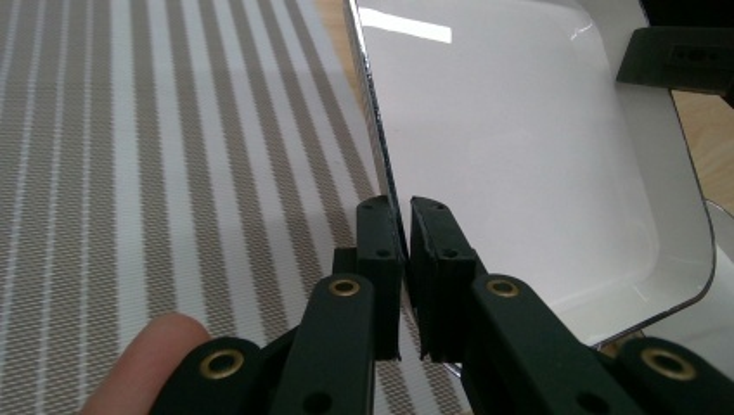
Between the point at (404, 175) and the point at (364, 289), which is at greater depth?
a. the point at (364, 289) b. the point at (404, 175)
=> b. the point at (404, 175)
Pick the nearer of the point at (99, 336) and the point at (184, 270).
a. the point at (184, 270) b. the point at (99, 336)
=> b. the point at (99, 336)
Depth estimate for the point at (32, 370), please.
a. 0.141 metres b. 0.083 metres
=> a. 0.141 metres
